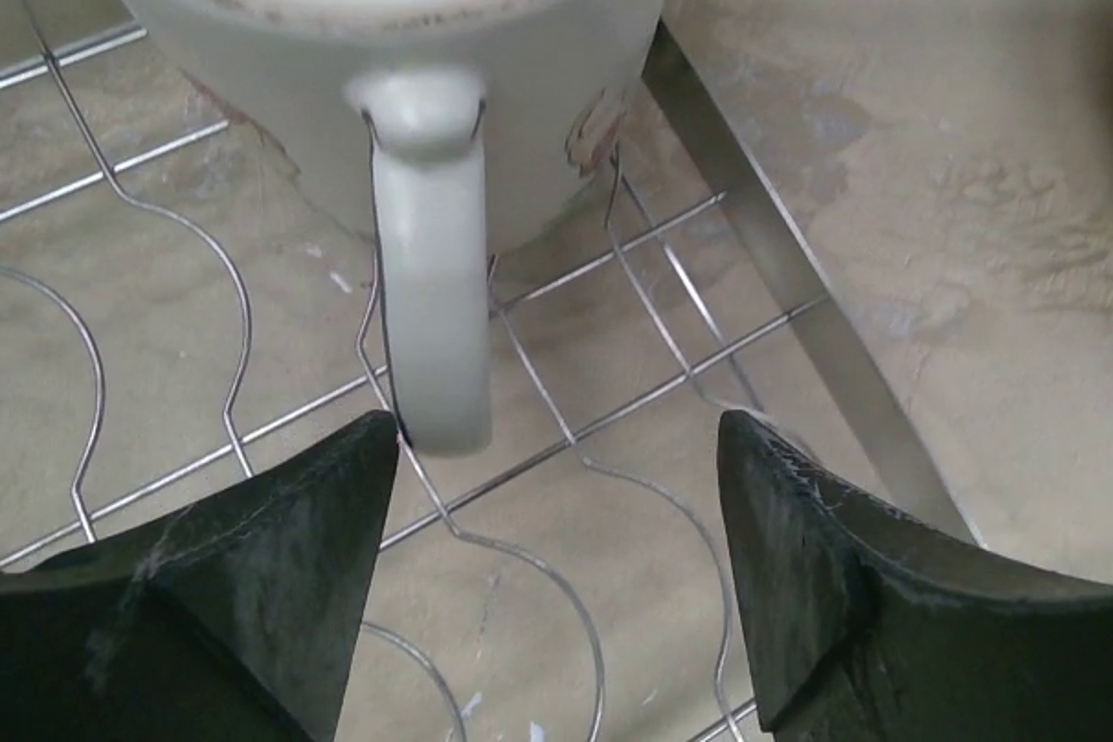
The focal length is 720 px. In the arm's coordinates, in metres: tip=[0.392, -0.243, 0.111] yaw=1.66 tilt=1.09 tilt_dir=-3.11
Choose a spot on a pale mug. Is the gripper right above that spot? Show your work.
Pale mug: pixel (404, 8)
Going straight down, the gripper lands at: (540, 452)
Gap right in the picture ≈ -0.024 m
Gap up in the picture ≈ 0.044 m
Picture right, in the arm's axes = (cos(yaw), sin(yaw)) = (cos(1.66), sin(1.66)) = (-0.089, 0.996)
Picture up, in the arm's axes = (-sin(yaw), cos(yaw)) = (-0.996, -0.089)
Move = gap right × picture right + gap up × picture up = -0.024 × (-0.089, 0.996) + 0.044 × (-0.996, -0.089) = (-0.042, -0.028) m
Goal = tip + move = (0.392, -0.243) + (-0.042, -0.028) = (0.350, -0.271) m
Length of the move = √((-0.042)² + (-0.028)²) = 0.050 m
Lined up (within 0.02 m)? 0.050 ≥ 0.02, so no
